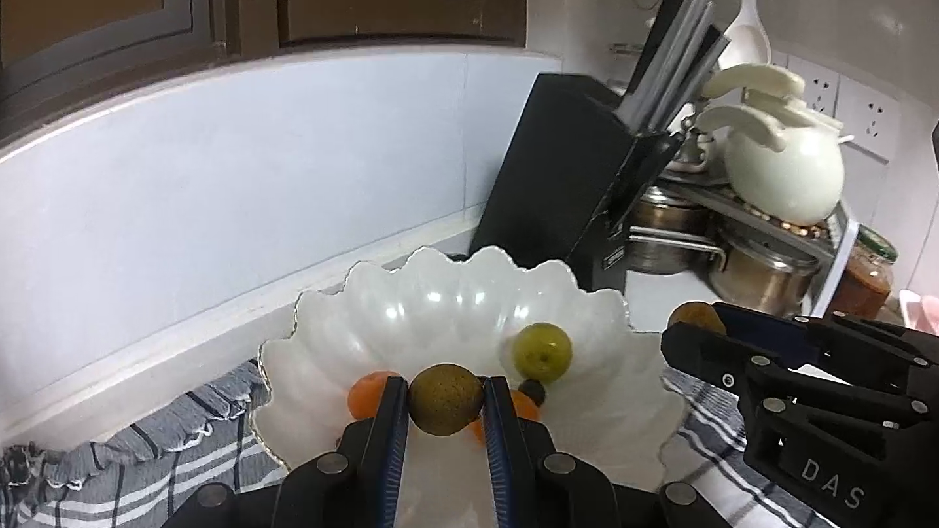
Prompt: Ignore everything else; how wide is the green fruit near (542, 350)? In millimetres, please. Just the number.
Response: 47

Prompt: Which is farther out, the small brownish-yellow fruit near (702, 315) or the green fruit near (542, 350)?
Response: green fruit

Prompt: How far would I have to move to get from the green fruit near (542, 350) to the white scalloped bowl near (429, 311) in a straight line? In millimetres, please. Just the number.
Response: 112

